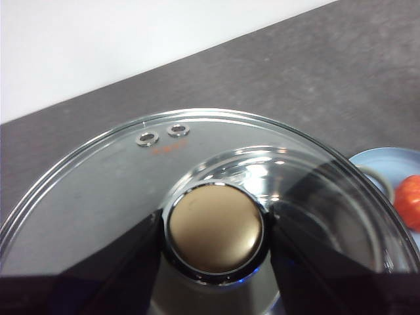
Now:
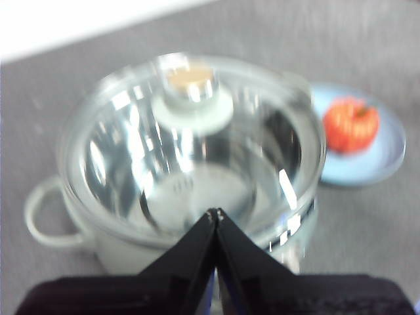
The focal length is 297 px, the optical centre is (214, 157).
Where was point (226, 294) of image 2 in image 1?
on the gripper
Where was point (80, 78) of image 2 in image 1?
hidden
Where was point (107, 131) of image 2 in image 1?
hidden
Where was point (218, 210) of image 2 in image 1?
on the gripper
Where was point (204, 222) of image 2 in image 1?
on the gripper
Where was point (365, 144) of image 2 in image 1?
out of view
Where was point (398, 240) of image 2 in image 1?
out of view
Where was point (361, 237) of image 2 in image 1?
out of view
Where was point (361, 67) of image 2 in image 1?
out of view
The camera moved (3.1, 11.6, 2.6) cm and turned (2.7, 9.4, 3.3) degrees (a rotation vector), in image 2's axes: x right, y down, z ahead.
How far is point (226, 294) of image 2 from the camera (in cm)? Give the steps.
Same point in image 1: it moves with the camera, so can't triangulate
Depth ≈ 9.7 cm
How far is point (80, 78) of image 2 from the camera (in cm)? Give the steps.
Same point in image 1: hidden, so can't triangulate
Depth ≈ 58.1 cm
